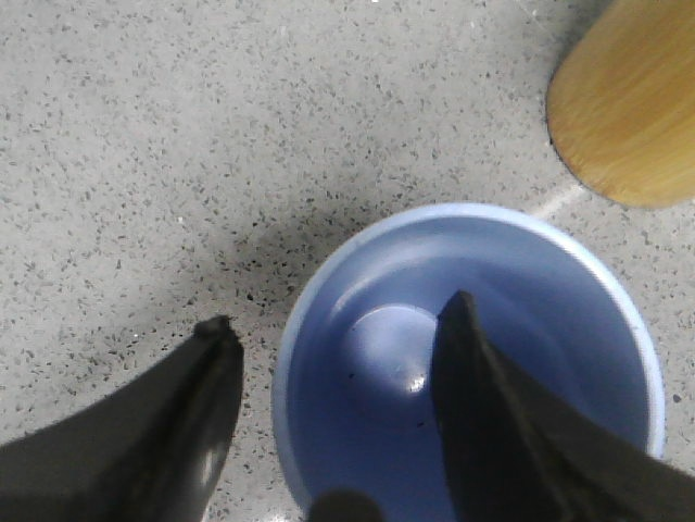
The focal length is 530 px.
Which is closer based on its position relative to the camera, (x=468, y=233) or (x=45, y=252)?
(x=468, y=233)

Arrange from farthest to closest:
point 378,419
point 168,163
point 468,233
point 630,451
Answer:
point 168,163, point 378,419, point 468,233, point 630,451

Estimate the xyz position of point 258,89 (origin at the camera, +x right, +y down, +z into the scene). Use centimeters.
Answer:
(-3.8, -6.3, 22.9)

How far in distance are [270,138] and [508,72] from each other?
4.23 inches

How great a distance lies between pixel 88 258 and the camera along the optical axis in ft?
0.697

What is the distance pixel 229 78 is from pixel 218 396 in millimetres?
167

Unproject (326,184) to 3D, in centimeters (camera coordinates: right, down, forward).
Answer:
(-0.9, -2.2, 22.1)

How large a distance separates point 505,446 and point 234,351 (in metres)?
0.054

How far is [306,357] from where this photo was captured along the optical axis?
12.2 cm

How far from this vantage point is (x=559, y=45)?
9.34 inches

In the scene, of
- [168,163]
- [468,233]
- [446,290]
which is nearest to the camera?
[468,233]

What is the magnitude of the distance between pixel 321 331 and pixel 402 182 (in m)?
0.104

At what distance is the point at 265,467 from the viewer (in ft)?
0.652

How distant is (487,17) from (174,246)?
0.168 m

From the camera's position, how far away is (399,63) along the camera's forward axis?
0.233m

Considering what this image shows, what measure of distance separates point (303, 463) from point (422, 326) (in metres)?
0.111

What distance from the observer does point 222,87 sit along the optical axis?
229 mm

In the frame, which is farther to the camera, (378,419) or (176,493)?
(378,419)

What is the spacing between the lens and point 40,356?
20.5 centimetres

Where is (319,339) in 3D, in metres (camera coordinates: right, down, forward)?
(-0.007, 0.026, 0.136)

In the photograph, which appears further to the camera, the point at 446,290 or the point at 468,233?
the point at 446,290

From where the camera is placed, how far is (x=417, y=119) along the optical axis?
0.749 feet

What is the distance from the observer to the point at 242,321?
0.209 meters
